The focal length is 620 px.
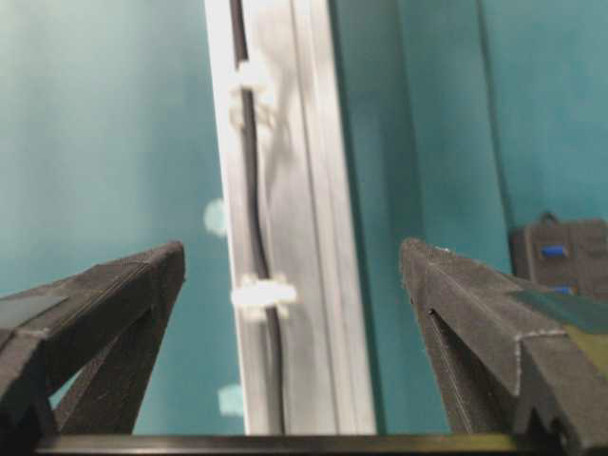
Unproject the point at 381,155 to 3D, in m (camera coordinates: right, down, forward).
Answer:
(0.042, -0.043, 0.320)

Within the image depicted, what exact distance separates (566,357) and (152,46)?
0.961 ft

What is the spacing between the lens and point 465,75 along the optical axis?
1.092 ft

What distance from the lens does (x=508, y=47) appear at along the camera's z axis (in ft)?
1.125

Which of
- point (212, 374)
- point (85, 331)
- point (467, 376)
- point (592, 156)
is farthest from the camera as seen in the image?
point (592, 156)

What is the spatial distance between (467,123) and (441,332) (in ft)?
0.727

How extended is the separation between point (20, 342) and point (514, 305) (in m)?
0.072

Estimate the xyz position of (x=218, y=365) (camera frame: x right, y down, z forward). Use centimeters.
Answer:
(-3.9, 6.1, 29.7)

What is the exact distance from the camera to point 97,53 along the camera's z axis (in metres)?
0.322

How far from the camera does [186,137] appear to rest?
318 mm

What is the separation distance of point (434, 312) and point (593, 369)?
0.183 feet

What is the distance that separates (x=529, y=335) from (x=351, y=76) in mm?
259

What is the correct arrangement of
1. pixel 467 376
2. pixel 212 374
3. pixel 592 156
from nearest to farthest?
pixel 467 376 < pixel 212 374 < pixel 592 156

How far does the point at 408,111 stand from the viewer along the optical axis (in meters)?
0.327

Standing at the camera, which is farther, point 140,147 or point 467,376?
point 140,147

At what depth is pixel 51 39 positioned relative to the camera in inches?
12.62

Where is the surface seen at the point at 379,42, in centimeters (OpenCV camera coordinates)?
(4.2, -10.4, 33.0)

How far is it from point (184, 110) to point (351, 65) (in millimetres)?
91

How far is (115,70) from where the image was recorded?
0.321m

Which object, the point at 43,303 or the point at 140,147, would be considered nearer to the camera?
the point at 43,303

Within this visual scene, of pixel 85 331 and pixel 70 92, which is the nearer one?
pixel 85 331

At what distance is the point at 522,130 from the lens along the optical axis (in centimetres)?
33.6

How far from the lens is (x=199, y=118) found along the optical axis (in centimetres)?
31.9
